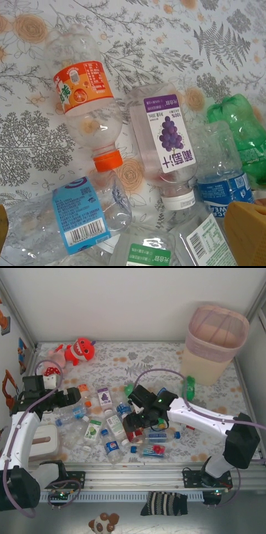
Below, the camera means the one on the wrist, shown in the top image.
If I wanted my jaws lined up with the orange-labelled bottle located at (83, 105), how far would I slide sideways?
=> 0.031 meters to the left
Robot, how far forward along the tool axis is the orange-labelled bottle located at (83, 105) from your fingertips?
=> Around 0.138 meters
